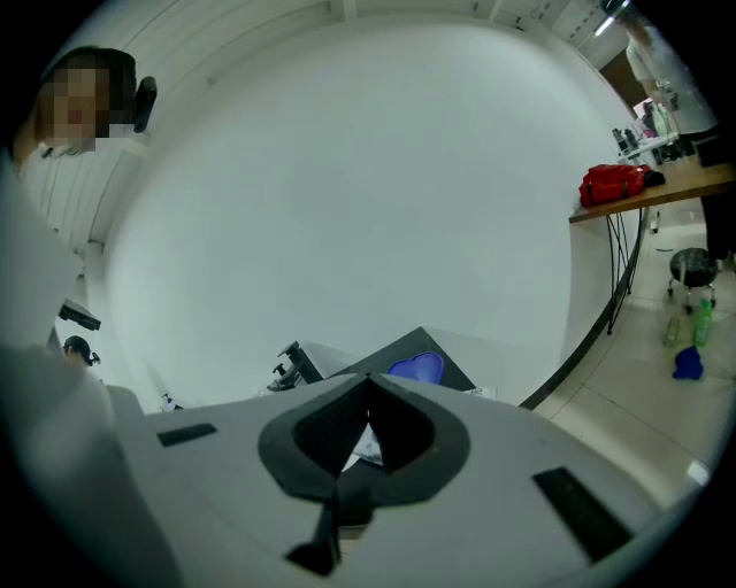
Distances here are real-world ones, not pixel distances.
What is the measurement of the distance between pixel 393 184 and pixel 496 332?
2.146 ft

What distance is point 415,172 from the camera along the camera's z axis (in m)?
0.534

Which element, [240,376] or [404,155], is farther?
[240,376]

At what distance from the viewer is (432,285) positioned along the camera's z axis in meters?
0.557

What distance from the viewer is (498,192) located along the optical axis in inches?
20.69

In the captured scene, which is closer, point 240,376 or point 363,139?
point 363,139

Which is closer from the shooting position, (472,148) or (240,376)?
(472,148)

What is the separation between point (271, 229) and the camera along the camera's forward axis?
0.559 m

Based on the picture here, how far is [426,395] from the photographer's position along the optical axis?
7.7 cm

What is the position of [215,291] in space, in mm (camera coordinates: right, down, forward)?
(-636, 1, 581)

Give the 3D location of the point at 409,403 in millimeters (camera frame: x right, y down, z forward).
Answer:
(18, 51, 69)

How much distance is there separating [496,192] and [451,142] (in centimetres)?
26.1

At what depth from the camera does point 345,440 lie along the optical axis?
0.256ft

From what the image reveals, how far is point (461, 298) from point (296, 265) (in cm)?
57.9

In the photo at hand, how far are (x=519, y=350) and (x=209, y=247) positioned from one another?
1.354 meters

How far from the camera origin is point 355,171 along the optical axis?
0.540m

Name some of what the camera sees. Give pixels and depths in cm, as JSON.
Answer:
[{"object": "lid", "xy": [416, 369], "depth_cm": 28.2}]

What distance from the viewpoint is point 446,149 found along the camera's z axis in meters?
0.523
